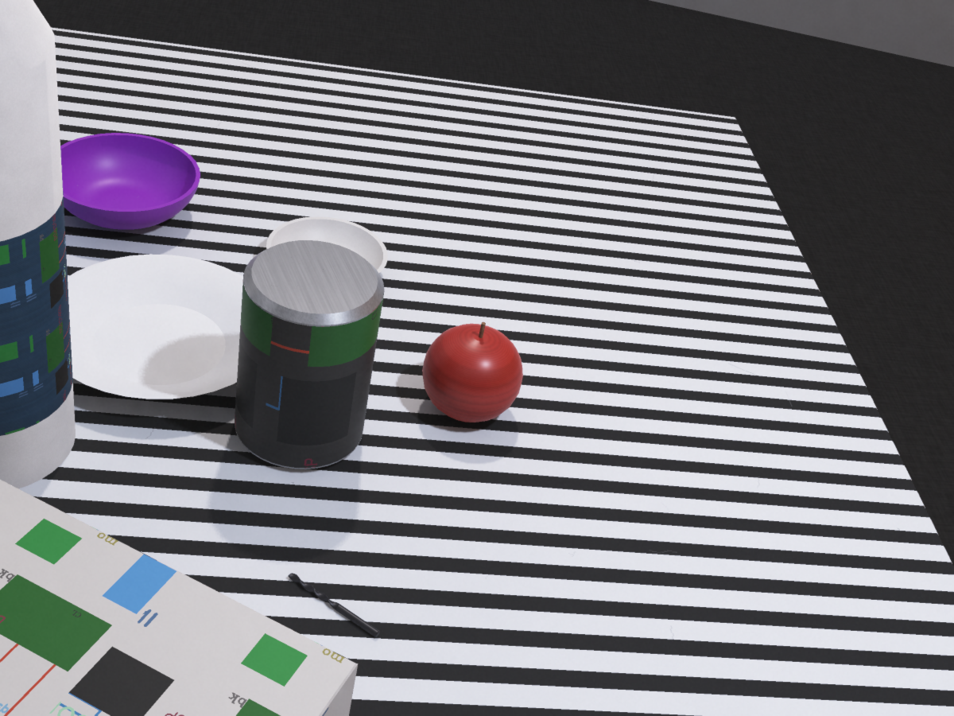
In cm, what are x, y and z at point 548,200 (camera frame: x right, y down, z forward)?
(5.7, -12.6, 94.3)

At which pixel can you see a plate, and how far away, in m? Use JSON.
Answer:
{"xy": [155, 326], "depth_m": 0.733}

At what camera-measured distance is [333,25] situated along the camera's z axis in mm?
3064

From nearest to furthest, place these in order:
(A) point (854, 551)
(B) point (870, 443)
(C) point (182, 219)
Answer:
(A) point (854, 551) → (B) point (870, 443) → (C) point (182, 219)

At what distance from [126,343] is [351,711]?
285mm

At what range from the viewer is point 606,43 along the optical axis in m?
3.28

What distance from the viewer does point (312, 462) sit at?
65.8cm

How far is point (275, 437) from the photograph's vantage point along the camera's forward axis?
2.118 feet

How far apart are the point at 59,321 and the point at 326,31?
2.58 meters

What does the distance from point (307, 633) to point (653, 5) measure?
327.0 cm

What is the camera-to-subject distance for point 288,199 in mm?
878

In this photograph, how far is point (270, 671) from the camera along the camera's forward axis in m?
0.49

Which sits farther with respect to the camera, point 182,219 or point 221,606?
point 182,219

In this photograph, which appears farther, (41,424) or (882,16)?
(882,16)

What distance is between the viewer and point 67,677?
0.47m

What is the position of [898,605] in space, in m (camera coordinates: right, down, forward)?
(0.236, 0.138, 0.663)

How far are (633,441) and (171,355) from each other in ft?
0.94

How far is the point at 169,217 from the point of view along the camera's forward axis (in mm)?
806
